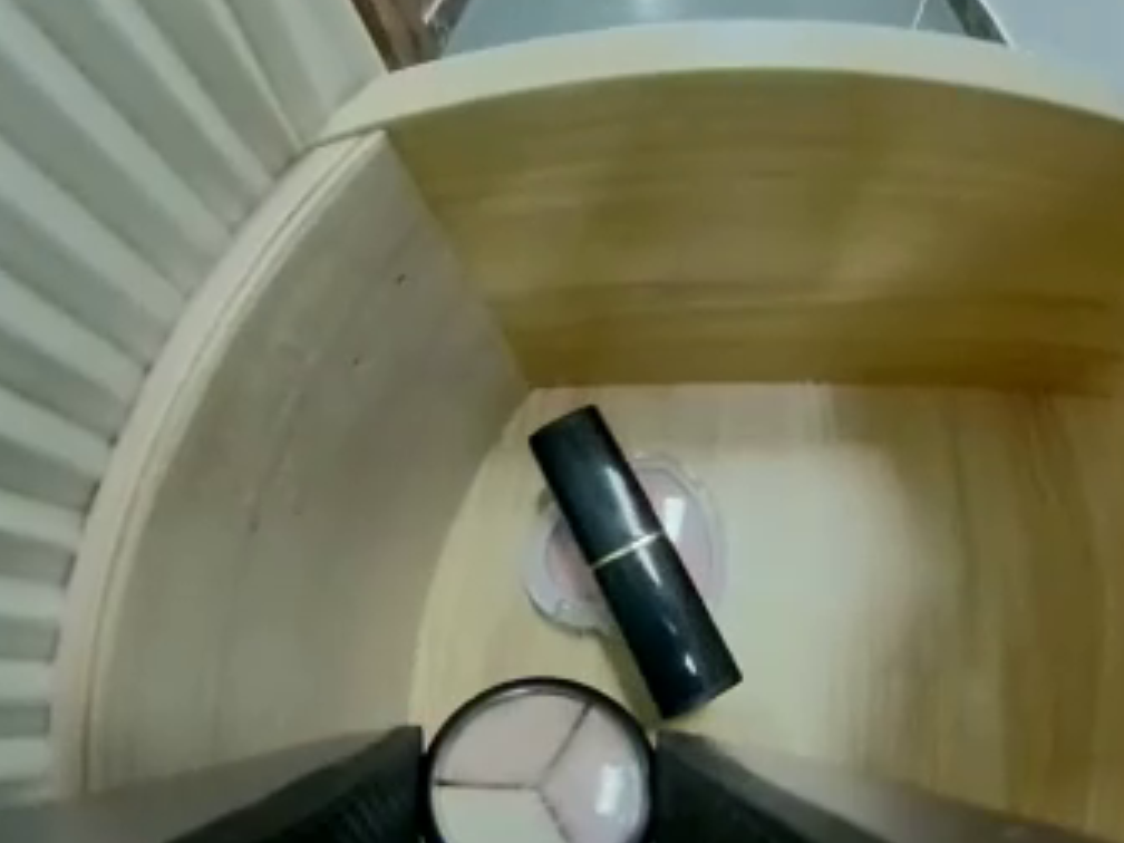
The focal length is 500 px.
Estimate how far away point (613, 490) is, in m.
0.126
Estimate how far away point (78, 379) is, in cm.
5.7
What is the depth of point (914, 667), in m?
0.111
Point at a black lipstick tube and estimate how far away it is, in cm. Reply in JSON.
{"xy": [630, 563], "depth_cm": 12.0}
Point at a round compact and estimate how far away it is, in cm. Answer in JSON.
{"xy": [540, 797], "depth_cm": 9.1}
